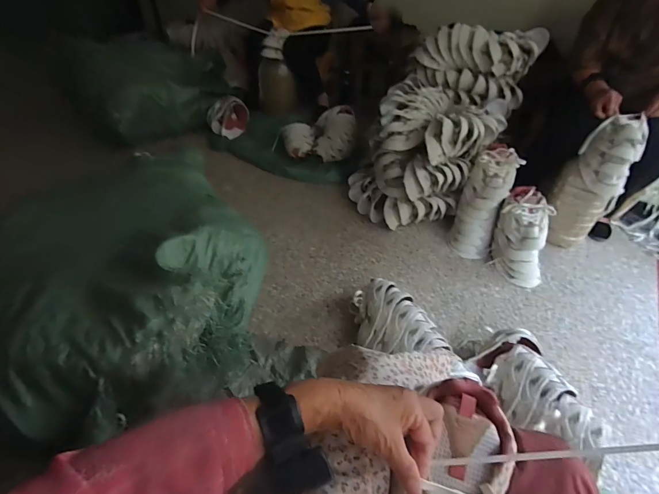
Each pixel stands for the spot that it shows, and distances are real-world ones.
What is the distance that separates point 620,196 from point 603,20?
65.3cm

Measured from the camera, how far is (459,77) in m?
1.441

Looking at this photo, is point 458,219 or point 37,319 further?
point 458,219

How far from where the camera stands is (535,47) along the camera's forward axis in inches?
53.93

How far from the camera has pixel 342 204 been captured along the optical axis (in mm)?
1462

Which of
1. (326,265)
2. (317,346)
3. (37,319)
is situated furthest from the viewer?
(326,265)

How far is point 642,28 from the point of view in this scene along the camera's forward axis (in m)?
1.199

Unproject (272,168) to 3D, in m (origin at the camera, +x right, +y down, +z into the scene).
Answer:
(-0.270, -0.370, 1.639)

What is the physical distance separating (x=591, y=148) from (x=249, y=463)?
1353 millimetres

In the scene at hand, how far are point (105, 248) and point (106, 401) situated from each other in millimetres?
345

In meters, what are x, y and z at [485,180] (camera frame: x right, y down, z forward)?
(0.537, -0.231, 1.200)

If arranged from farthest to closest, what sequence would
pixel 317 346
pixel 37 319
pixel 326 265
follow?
pixel 326 265 → pixel 317 346 → pixel 37 319

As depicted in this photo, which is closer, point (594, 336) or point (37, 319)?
point (37, 319)

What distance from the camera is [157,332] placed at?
64.3 cm

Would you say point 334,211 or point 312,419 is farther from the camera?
point 334,211

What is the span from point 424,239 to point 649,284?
2.608 feet

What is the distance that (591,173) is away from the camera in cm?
114.2

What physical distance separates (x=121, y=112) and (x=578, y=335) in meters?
1.887

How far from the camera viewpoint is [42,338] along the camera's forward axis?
2.056 ft

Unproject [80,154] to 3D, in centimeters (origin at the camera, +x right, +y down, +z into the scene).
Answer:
(-101.9, -38.0, 142.4)

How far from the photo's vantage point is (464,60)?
1.402 meters

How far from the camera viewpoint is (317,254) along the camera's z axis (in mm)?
1223

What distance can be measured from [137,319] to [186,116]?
4.902ft
